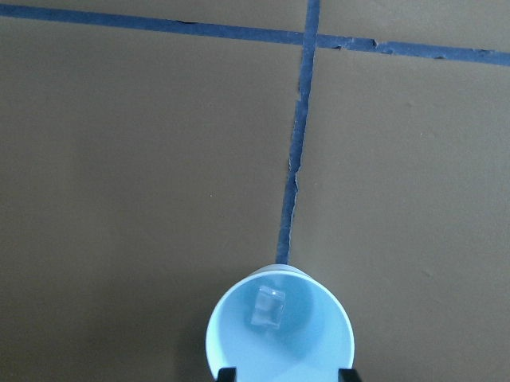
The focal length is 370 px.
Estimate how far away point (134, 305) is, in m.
0.279
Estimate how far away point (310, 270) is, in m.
0.273
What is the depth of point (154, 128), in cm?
28.2
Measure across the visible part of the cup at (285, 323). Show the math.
Real size ≈ 7.6 cm
Edge pixels: (209, 323), (350, 323)
Size in pixels = 350 - 209 = 141 px
